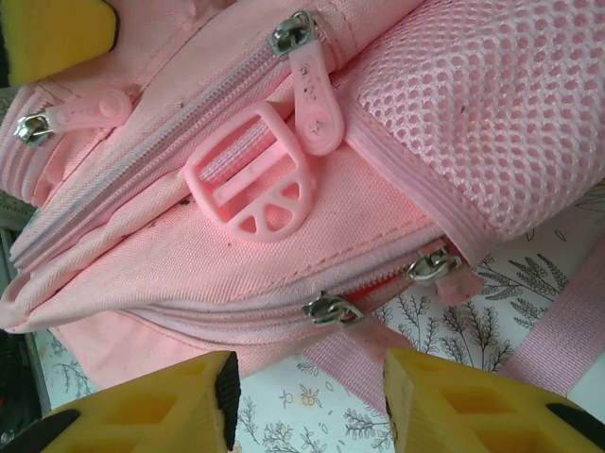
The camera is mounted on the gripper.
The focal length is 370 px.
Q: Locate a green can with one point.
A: This photo doesn't show any green can.
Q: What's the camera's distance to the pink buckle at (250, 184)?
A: around 10.7 cm
